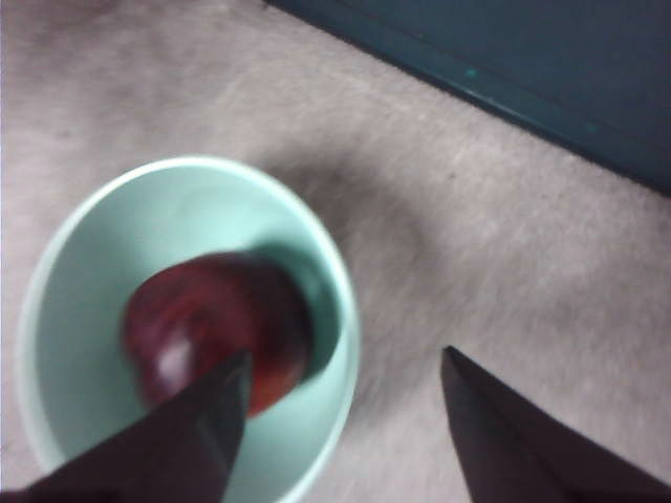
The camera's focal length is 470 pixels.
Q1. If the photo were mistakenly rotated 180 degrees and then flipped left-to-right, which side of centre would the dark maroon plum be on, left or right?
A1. left

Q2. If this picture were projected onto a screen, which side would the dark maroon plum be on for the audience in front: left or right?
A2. left

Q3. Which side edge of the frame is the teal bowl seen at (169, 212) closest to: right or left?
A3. left

